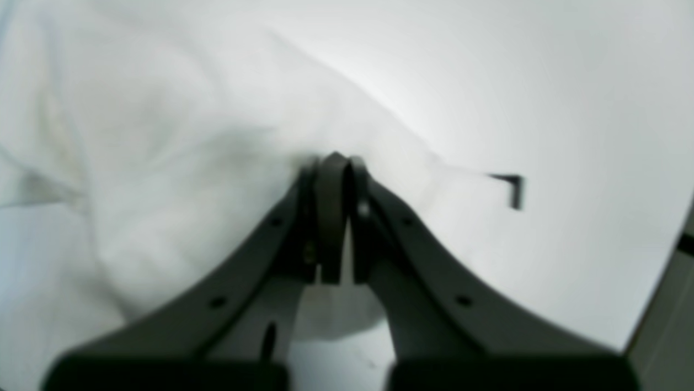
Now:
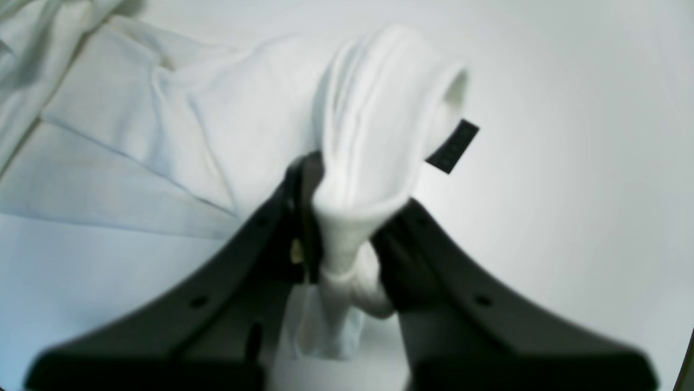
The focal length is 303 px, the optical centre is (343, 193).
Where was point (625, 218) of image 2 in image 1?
[576, 180]
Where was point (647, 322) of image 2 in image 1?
[578, 292]
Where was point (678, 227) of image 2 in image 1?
[632, 192]
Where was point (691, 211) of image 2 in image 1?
[651, 175]
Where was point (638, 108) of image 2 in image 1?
[617, 43]
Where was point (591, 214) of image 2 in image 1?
[538, 174]
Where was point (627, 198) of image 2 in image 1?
[583, 157]
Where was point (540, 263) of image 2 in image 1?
[472, 228]
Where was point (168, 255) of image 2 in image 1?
[22, 211]
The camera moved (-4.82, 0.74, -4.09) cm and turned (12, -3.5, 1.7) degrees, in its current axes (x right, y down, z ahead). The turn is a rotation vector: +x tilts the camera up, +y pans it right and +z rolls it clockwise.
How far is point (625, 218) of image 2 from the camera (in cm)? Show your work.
Match in image 1: (576, 180)
Lens distortion: small
With the camera's turn undone = (576, 180) rotated by (-12, 3.5, -1.7) degrees = (610, 237)
Parallax in y = 237 − 218 = 19 px
Pixels from centre = 237 − 193 = 44 px
Depth = (focal length × move down − pixels from centre × move ahead) ÷ parallax = (303 × 0.74 − 44 × (-4.09)) ÷ 19 = (224.22 − (-179.96)) ÷ 19 = 404.18 ÷ 19 = 21.3 cm
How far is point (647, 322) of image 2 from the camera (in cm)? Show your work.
Match in image 1: (578, 292)
Lens distortion: small
With the camera's turn undone = (578, 292) rotated by (-12, 3.5, -1.7) degrees = (640, 368)
Parallax in y = 368 − 322 = 46 px
Pixels from centre = 368 − 193 = 175 px
Depth = (focal length × move down − pixels from centre × move ahead) ÷ parallax = (303 × 0.74 − 175 × (-4.09)) ÷ 46 = (224.22 − (-715.75)) ÷ 46 = 939.97 ÷ 46 = 20.4 cm
